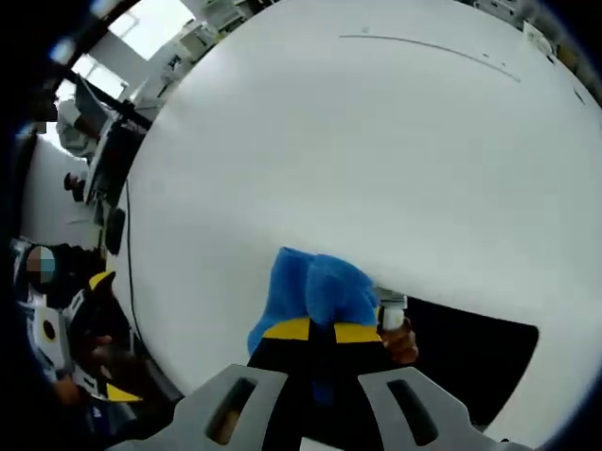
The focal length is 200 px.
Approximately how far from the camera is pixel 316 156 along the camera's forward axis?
0.564ft

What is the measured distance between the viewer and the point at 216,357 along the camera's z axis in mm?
164

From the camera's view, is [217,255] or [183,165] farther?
[183,165]

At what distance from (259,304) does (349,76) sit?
0.869 feet

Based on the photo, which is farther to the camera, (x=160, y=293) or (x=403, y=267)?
(x=160, y=293)

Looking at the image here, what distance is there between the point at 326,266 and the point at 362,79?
0.692ft

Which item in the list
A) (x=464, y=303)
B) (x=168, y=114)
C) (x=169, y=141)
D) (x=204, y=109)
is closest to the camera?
(x=464, y=303)

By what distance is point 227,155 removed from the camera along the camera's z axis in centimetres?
21.4

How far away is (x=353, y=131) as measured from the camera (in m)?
0.165

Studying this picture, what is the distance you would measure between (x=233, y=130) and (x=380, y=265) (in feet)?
0.743

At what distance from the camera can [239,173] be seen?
0.199 metres

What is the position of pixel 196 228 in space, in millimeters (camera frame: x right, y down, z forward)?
(-120, 3, 206)

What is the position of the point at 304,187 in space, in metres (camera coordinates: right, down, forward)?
(0.003, -0.032, 0.169)

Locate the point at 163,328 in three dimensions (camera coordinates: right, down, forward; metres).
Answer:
(-0.195, 0.141, 0.202)

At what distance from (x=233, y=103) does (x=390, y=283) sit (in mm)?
298

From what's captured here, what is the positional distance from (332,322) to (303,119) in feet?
0.614

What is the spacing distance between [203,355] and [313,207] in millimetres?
202

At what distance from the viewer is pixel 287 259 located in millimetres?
124

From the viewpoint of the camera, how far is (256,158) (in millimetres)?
196

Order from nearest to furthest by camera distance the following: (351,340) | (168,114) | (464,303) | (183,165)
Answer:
(351,340) → (464,303) → (183,165) → (168,114)

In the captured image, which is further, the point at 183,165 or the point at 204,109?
the point at 204,109

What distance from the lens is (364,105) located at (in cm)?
16.8

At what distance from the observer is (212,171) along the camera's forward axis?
0.711ft
